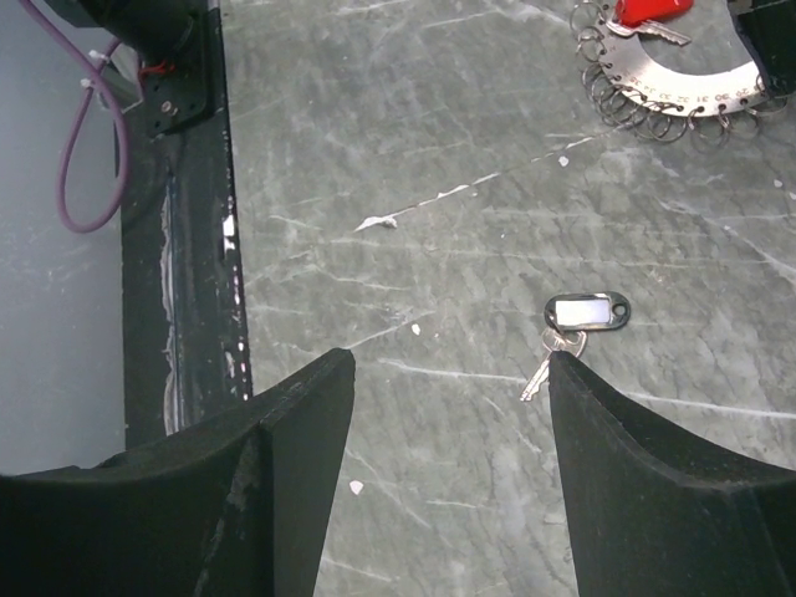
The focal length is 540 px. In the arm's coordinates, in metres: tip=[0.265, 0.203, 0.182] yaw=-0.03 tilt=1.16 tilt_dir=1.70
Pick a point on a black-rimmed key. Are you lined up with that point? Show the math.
Black-rimmed key: pixel (586, 311)
Spot straight below the gripper: (566, 403)
Gap right in the image ≈ 0.014 m
Gap up in the image ≈ 0.051 m
Image right, in the arm's axes = (cos(yaw), sin(yaw)) = (cos(-0.03), sin(-0.03)) = (1.000, -0.030)
Image up, in the arm's axes = (-sin(yaw), cos(yaw)) = (0.030, 1.000)
Move = gap right · image right + gap up · image up = 0.014 · (1.000, -0.030) + 0.051 · (0.030, 1.000) = (0.016, 0.051) m
Target = tip + move = (0.265, 0.203) + (0.016, 0.051) = (0.281, 0.254) m
Length of the move = √(0.016² + 0.051²) = 0.053 m
Lined up (within 0.02 m)? 0.053 ≥ 0.02, so no
